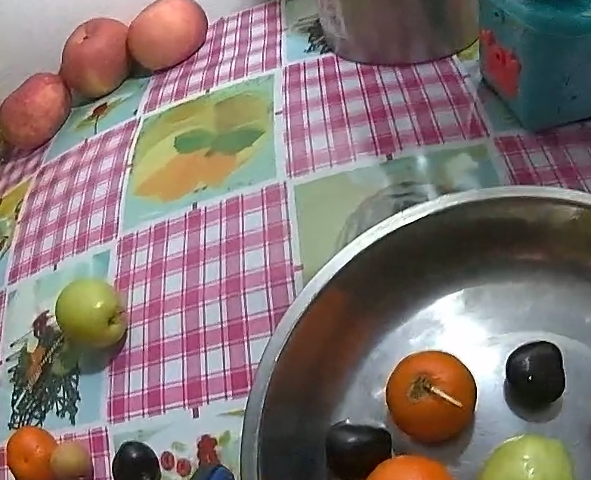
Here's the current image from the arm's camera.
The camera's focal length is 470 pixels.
Question: How far into the scene is the point at (543, 195), counting from the camera?
Answer: 18.4 centimeters or so.

Question: Find the real distance, not the image one, between the point at (65, 313) and the point at (62, 438).
Answer: Approximately 7.5 centimeters.

Question: What depth does the camera see the point at (186, 222) at?
Answer: It's 28.4 centimeters away.

